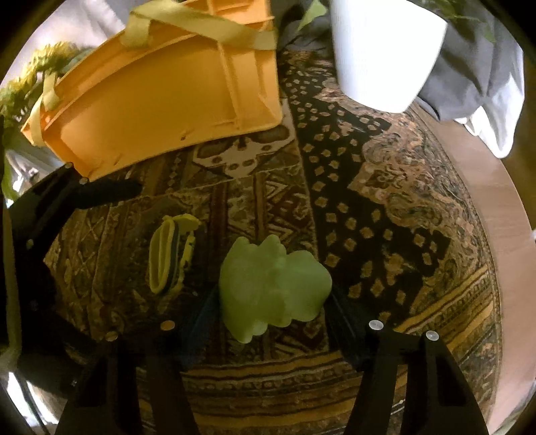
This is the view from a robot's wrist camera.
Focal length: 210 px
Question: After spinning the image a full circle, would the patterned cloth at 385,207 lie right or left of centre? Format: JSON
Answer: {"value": "right"}

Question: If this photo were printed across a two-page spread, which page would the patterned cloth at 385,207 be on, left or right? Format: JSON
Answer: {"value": "right"}

